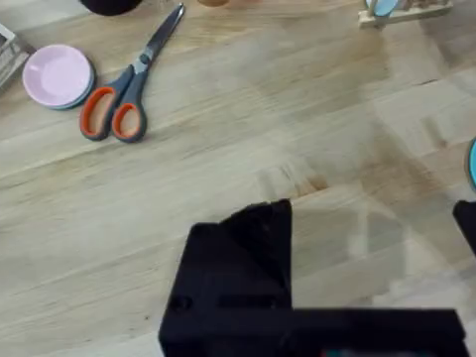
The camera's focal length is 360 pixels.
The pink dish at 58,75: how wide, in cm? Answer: About 8.5 cm across.
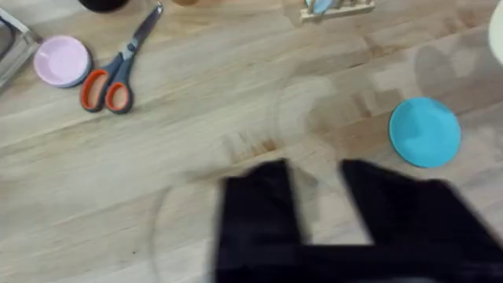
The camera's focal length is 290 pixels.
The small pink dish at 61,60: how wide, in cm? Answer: About 8.6 cm across.
